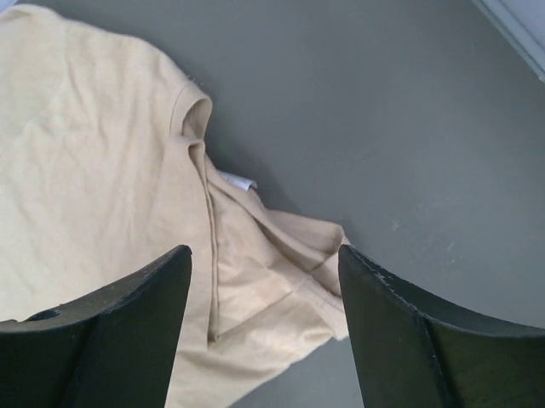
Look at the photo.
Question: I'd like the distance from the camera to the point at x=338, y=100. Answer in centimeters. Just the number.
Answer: 26.5

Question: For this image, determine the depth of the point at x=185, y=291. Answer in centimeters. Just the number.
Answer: 13.7

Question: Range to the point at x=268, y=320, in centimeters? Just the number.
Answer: 26.7

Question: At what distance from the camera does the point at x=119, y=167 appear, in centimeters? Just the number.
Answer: 28.7

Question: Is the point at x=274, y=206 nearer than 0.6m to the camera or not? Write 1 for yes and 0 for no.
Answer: 1

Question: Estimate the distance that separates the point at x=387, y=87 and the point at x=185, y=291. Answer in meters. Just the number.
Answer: 0.218

